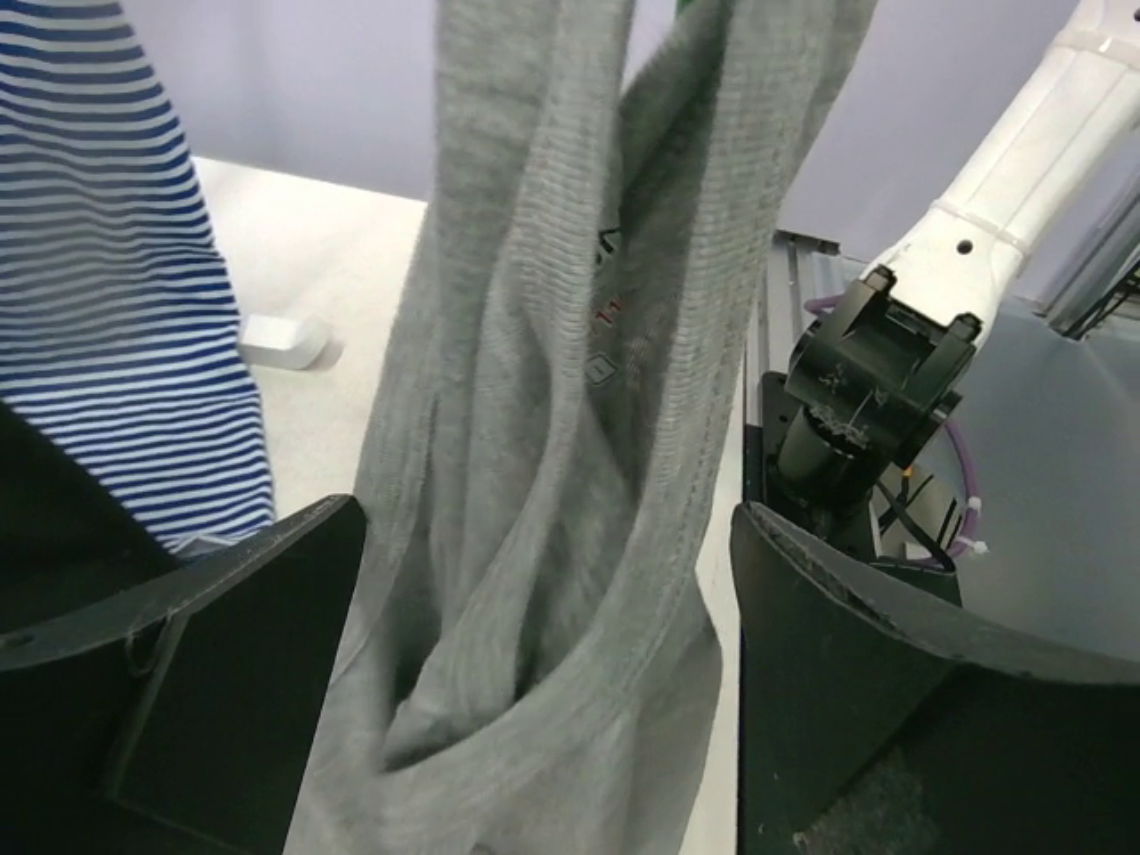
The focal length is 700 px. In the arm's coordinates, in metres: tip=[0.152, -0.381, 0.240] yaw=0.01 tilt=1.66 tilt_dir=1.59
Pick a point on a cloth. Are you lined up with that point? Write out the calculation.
Cloth: at (120, 364)
Where the gripper would land, going straight down: (494, 817)
Gap right in the image ≈ -0.257 m
Gap up in the image ≈ 0.240 m
Image right, in the arm's axes = (cos(yaw), sin(yaw)) = (cos(0.01), sin(0.01)) = (1.000, 0.010)
Image up, in the arm's axes = (-sin(yaw), cos(yaw)) = (-0.010, 1.000)
Move = gap right · image right + gap up · image up = -0.257 · (1.000, 0.010) + 0.240 · (-0.010, 1.000) = (-0.259, 0.237) m
Target = tip + move = (0.152, -0.381) + (-0.259, 0.237) = (-0.107, -0.144) m
Length of the move = √((-0.259)² + 0.237²) = 0.351 m
Lined up (within 0.02 m)? 0.351 ≥ 0.02, so no
